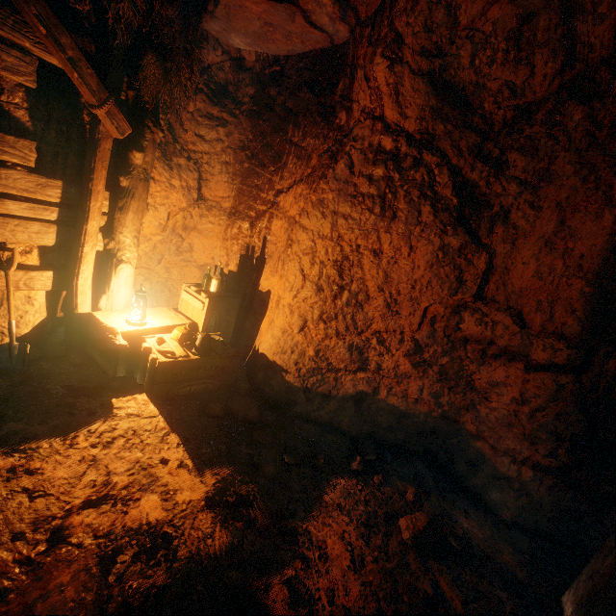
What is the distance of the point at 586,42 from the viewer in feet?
7.54

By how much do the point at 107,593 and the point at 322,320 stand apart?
3.07m

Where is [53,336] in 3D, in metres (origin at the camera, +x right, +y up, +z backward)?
(-3.35, -0.37, -4.05)

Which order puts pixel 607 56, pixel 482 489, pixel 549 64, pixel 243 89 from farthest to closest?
pixel 243 89 > pixel 482 489 > pixel 549 64 > pixel 607 56

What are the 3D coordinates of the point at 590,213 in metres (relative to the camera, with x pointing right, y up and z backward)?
(2.29, 0.77, -2.49)

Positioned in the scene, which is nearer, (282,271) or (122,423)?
(122,423)

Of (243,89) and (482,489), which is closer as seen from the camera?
(482,489)

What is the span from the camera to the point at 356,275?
385 cm

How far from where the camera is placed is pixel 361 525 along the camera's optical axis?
2.91m

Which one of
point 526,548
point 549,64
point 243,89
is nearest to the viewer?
point 549,64

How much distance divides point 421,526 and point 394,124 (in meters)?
4.02

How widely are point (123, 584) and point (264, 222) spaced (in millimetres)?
4257

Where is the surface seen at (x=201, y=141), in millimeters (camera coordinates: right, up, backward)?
(-1666, 2616, -4824)

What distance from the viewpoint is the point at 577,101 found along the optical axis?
2.51 metres

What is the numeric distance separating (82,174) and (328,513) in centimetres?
452

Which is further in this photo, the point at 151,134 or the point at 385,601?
the point at 151,134

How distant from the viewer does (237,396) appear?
4027 mm

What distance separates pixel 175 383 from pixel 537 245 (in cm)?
402

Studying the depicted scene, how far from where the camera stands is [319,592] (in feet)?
7.46

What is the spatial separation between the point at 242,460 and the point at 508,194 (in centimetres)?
363

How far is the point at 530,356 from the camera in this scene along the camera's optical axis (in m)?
3.04

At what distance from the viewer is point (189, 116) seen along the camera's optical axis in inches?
183

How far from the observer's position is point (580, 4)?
7.17 feet
